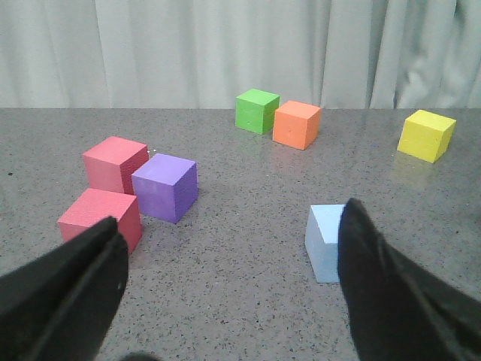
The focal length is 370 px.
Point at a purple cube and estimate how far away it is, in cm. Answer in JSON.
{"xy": [166, 189], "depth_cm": 44.5}
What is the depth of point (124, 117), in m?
0.73
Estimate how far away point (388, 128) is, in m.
0.72
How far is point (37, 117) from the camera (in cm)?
72.5
